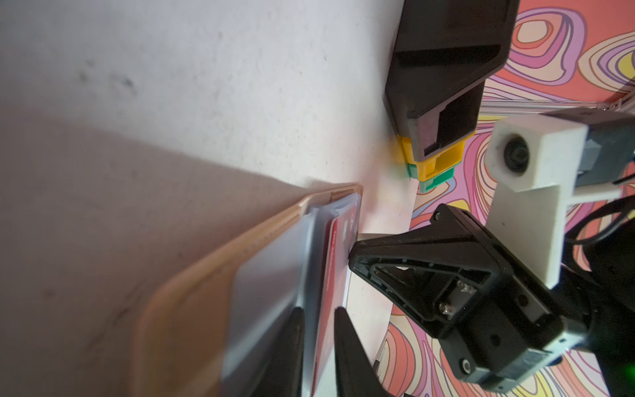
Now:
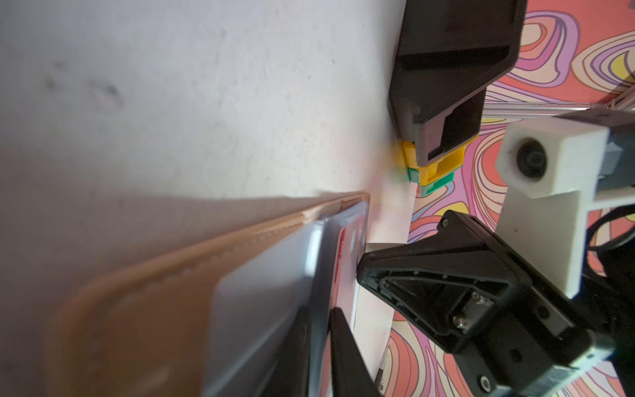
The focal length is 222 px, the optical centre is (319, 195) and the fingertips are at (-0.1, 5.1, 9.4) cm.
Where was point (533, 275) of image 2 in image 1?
[516, 266]
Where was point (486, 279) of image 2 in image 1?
[470, 268]
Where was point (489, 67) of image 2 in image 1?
[480, 65]
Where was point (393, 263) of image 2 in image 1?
[383, 251]
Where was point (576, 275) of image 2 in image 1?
[556, 266]
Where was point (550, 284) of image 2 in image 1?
[532, 274]
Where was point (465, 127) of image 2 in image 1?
[462, 124]
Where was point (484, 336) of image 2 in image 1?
[468, 322]
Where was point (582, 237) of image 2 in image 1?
[561, 229]
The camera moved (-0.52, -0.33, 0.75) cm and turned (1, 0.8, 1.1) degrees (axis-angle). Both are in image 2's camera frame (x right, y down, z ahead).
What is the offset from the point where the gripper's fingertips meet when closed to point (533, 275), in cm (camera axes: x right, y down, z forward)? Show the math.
Match in image 1: (516, 266)
Lens distortion: small
With the camera's turn undone = (516, 266) rotated by (-1, -0.8, -1.1) degrees = (513, 266)
Disparity in x = 513 - 533 = -20 px
Pixels from centre = 513 - 319 = 194 px
Depth = (focal length * move right - pixels from centre * move ahead) / disparity = (222 * (-0.52) - 194 * 0.75) / (-20) = (-115.44 - 145.5) / (-20) = -260.94 / (-20) = 13.0 cm
Right of the camera ~ 12.6 cm
Down from the camera ~ 4.5 cm
Offset = (right, down, depth) - fingertips = (12.6, 4.5, 13.0) - (-0.1, 5.1, 9.4) = (12.7, -0.6, 3.6) cm
Is that point where the fingertips would close? no
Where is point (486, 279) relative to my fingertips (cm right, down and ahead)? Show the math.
Match in image 1: (470, 268)
Lens distortion: small
With the camera's turn undone = (470, 268) rotated by (-1, -0.8, -1.1) degrees = (468, 269)
Disparity in x = 468 - 486 = -18 px
Pixels from centre = 468 - 319 = 149 px
Depth = (focal length * move right - pixels from centre * move ahead) / disparity = (222 * (-0.52) - 149 * 0.75) / (-18) = (-115.44 - 111.75) / (-18) = -227.19 / (-18) = 12.6 cm
Right of the camera ~ 9.5 cm
Down from the camera ~ 4.5 cm
Offset = (right, down, depth) - fingertips = (9.5, 4.5, 12.6) - (-0.1, 5.1, 9.4) = (9.6, -0.6, 3.2) cm
Is that point where the fingertips would close? no
